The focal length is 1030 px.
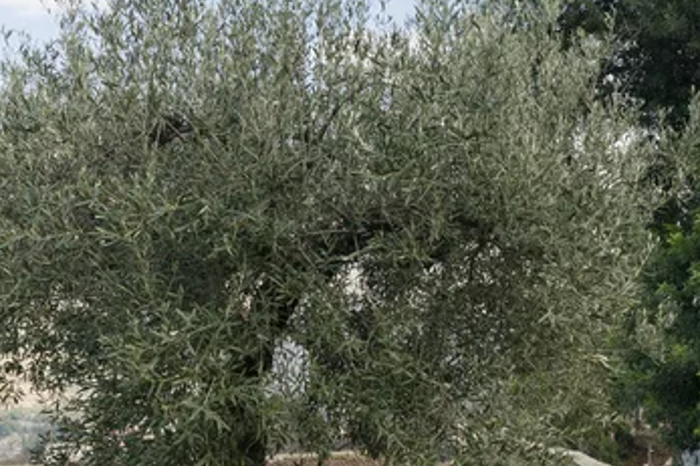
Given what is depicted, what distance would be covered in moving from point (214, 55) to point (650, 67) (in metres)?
18.7

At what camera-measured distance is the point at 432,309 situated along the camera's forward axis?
26.0 ft

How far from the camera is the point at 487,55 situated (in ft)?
24.8

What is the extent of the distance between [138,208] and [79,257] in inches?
24.9

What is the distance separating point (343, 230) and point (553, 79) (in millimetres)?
2289

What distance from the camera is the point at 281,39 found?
7507 millimetres

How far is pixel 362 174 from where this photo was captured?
22.8 feet

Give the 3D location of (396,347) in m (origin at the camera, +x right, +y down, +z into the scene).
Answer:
(0.33, 0.83, 7.45)

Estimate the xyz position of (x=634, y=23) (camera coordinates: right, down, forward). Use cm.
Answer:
(652, -481, 2391)

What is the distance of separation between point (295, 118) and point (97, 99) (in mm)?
1520

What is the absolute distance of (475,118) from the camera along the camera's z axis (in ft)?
23.5

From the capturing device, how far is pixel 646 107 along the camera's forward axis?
80.1 ft

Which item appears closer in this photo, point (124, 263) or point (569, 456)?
point (124, 263)

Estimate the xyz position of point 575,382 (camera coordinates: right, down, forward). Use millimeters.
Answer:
(1907, 1261, 8793)

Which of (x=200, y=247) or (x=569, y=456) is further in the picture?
(x=569, y=456)

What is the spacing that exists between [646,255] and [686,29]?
15.6 metres

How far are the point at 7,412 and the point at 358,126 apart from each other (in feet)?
17.8

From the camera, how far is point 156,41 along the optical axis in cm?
764

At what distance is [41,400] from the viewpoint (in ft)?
30.1

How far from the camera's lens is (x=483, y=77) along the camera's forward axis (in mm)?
7494
